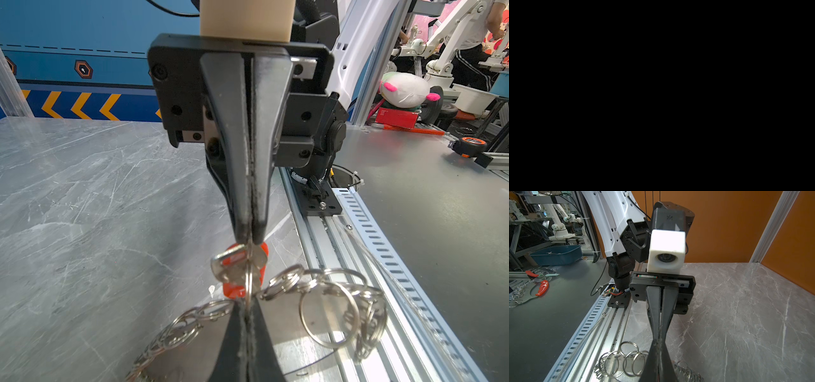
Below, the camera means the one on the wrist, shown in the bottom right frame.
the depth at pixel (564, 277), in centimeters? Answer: It's about 52.3 centimeters away.
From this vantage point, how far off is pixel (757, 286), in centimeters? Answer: Roughly 46.7 centimeters from the viewpoint.
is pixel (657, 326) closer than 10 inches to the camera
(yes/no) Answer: yes
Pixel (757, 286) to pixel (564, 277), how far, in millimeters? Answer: The distance is about 887 millimeters.
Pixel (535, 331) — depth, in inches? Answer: 11.9 inches.
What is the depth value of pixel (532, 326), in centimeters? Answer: About 31.5 centimeters.
